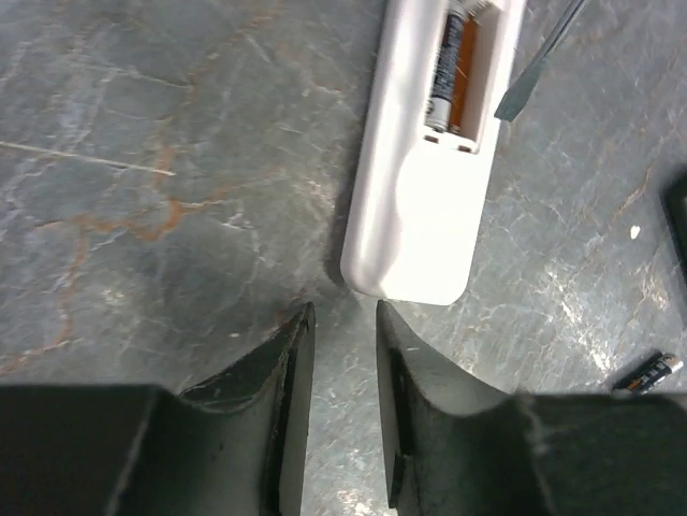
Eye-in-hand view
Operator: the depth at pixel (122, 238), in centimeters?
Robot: 12.9
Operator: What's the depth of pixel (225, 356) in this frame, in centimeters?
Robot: 14.5
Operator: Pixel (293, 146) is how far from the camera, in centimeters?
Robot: 14.4
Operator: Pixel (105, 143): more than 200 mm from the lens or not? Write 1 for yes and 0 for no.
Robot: 0
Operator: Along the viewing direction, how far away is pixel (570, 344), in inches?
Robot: 8.0
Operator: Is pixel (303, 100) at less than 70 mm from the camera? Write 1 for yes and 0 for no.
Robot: 0
